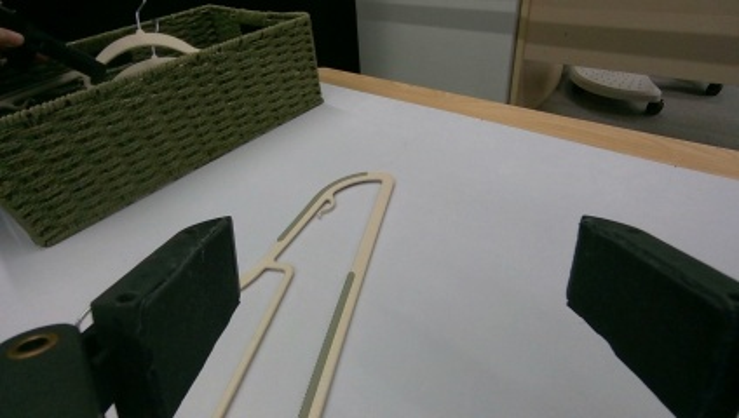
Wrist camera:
Find the real distance, not the image one, between the basket @ (175, 112) and the point at (656, 274).
A: 43.9 cm
B: 21.6 cm
Answer:
A
Which is nearer in depth, the point at (276, 317) or the basket @ (175, 112)?
A: the point at (276, 317)
B: the basket @ (175, 112)
Answer:
A
How far from the camera would you say the point at (612, 279) is?
A: 1.8 cm
B: 3.8 cm
C: 8.2 cm
Answer:
C
